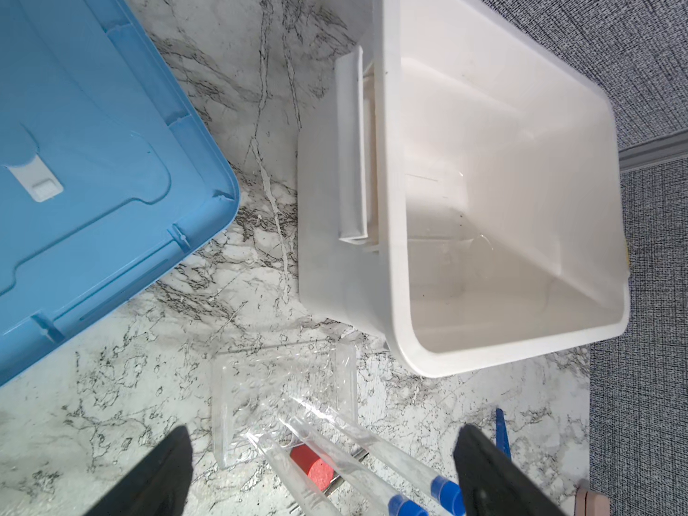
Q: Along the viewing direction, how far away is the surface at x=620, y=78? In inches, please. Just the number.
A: 22.8
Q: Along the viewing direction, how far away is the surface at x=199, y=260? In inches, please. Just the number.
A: 10.6
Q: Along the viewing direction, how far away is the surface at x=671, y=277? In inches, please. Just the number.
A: 26.3
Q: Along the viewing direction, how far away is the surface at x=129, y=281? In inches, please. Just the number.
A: 9.2
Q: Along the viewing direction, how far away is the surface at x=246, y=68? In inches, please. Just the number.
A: 12.2
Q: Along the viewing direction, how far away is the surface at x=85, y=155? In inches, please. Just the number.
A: 8.8
